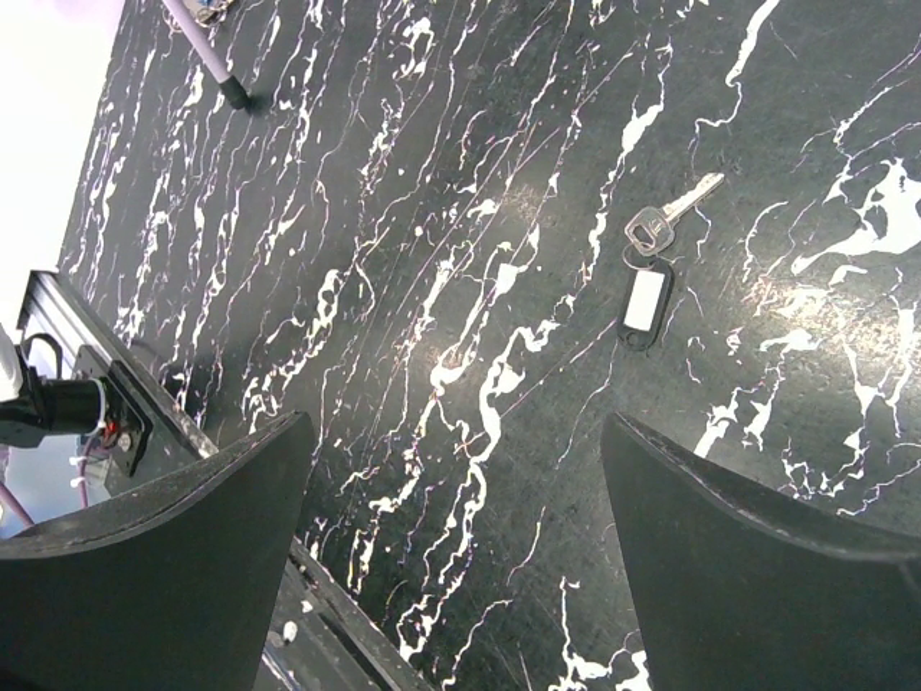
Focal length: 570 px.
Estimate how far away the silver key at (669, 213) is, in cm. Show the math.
Actual size ≈ 4.8 cm
Edges: (636, 247), (708, 175)
Size in pixels = √((708 − 636)² + (247 − 175)²) = 102 px
Distance = focal length × actual size ÷ size in pixels = 570 × 4.8 ÷ 102 = 26.8 cm
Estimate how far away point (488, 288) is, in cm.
35.1
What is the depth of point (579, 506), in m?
0.307
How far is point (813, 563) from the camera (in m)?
0.061
